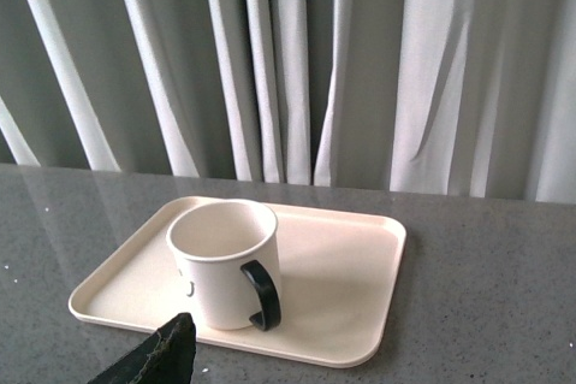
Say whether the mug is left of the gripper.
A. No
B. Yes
B.
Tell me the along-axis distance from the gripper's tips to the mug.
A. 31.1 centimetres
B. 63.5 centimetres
A.
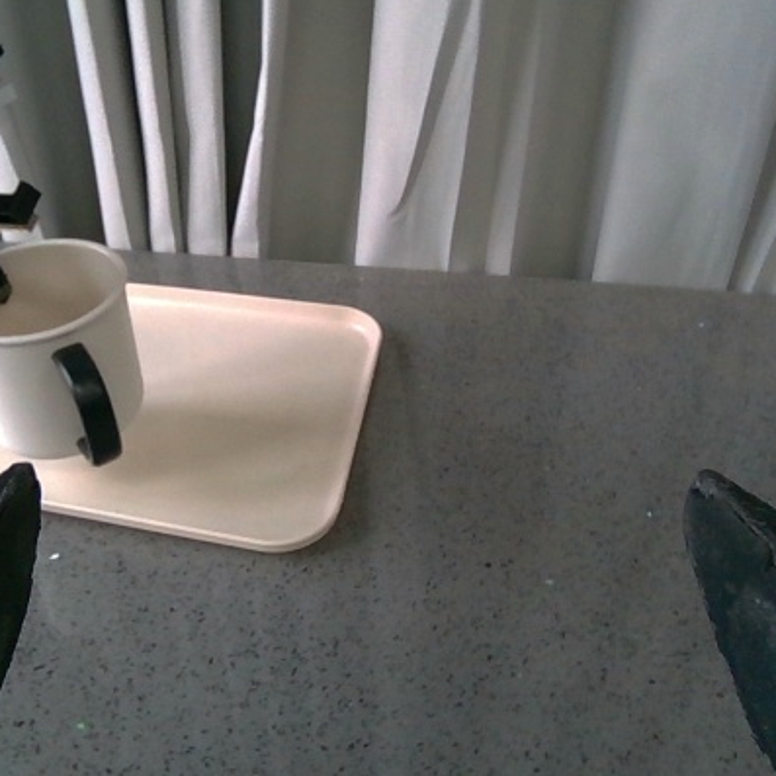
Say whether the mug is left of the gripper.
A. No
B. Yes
B.
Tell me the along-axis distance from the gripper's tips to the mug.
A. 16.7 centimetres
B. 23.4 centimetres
B.
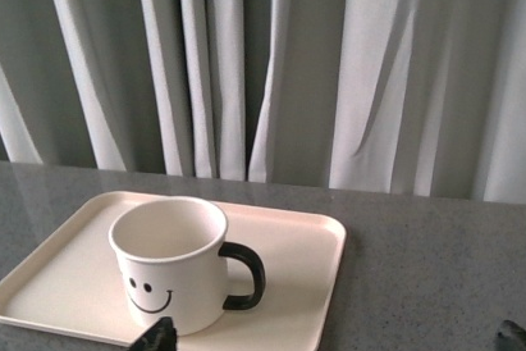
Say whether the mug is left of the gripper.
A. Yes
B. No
A.
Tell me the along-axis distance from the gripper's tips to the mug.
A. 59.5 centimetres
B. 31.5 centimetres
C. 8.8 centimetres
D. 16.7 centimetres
B.
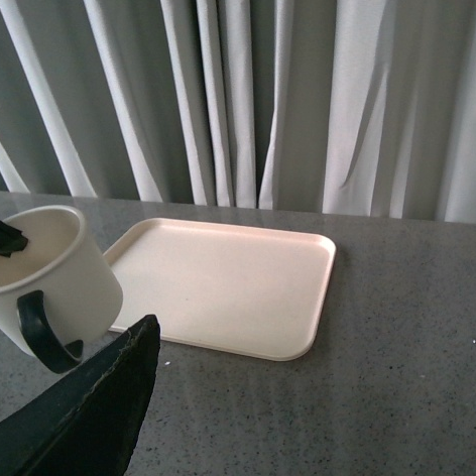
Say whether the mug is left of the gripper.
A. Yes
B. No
A.
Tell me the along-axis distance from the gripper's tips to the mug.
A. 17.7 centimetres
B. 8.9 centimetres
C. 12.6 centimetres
C.
